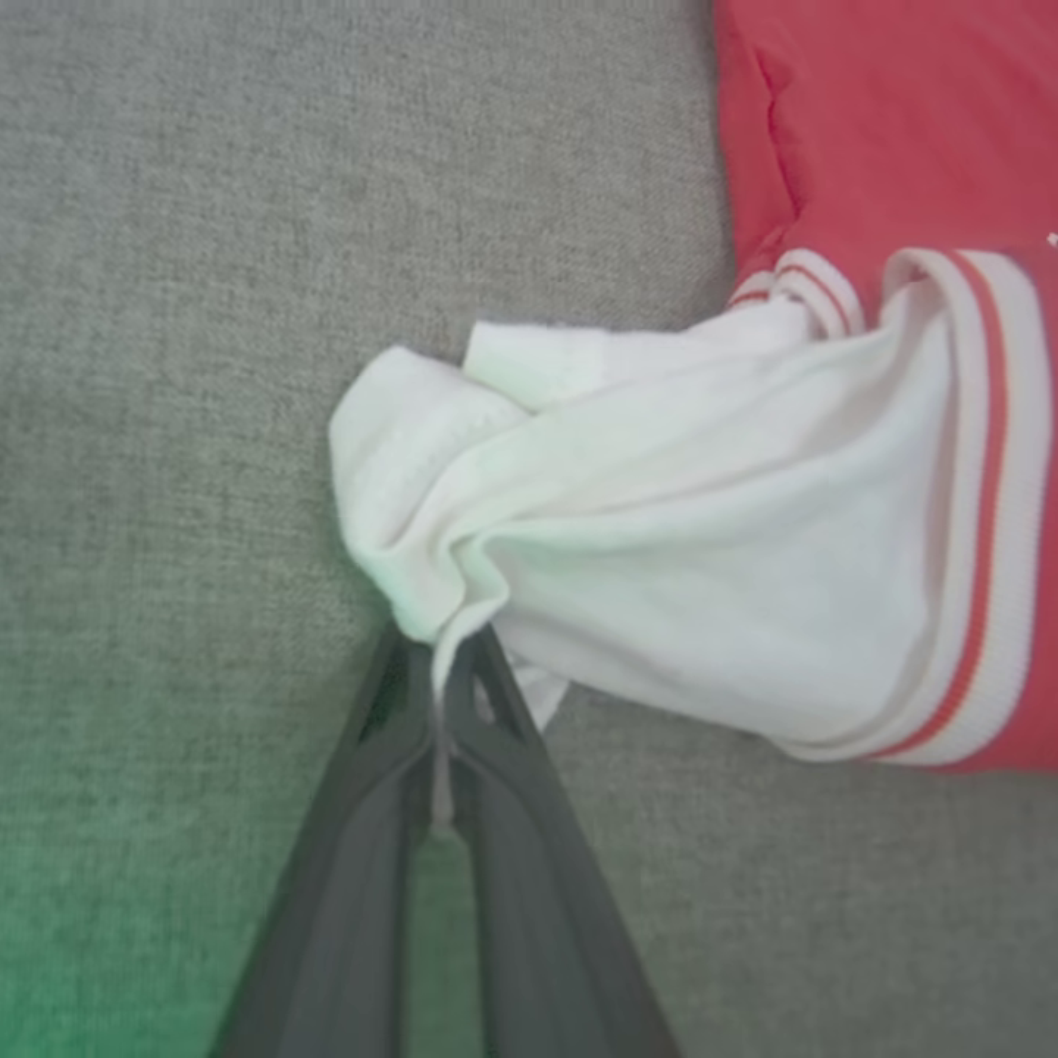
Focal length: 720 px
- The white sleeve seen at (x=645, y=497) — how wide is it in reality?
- 4.9 cm.
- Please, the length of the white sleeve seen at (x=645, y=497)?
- 7.2 cm.
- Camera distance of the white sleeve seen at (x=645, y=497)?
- 8.7 cm.
